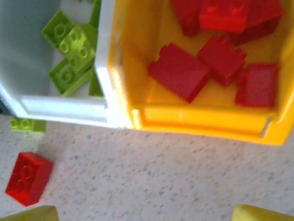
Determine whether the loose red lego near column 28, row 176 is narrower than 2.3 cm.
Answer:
No
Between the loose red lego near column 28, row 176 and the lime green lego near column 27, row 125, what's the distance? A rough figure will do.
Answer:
5 cm
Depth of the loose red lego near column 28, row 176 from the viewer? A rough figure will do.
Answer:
24 cm
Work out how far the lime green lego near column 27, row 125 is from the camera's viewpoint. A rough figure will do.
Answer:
25 cm
